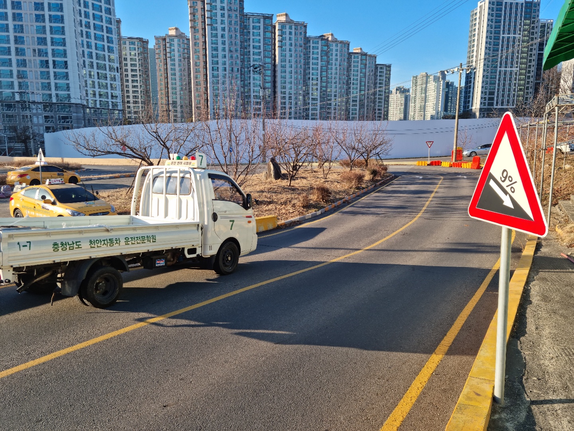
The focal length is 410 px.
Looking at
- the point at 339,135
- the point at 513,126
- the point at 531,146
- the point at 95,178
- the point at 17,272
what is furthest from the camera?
the point at 339,135

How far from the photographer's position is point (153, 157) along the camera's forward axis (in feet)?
182

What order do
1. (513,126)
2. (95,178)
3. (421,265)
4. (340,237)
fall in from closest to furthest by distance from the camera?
(513,126) < (421,265) < (340,237) < (95,178)

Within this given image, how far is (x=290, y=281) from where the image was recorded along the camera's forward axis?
8.44 meters

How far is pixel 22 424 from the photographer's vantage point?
368cm

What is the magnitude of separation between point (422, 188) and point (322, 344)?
23206mm

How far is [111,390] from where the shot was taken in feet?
14.0

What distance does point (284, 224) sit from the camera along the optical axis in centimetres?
1569

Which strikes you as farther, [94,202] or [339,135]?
[339,135]

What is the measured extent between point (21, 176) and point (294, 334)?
91.3 ft

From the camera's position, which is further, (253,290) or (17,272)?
(253,290)

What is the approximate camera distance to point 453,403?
4.10 meters

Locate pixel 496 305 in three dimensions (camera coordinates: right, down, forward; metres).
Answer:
(3.57, 1.52, 7.01)

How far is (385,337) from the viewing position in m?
5.66

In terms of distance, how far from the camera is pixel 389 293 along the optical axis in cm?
766

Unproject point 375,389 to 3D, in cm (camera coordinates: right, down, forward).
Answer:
(93, 184, 435)

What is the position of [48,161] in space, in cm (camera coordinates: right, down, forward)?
(-2953, -669, 5100)

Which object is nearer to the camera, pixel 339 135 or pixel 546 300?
pixel 546 300

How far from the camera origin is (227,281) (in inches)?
332

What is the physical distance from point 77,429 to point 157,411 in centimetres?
68

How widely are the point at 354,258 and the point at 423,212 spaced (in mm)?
8882

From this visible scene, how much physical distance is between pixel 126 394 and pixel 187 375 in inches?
26.3

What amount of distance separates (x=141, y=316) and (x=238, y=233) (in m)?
3.35
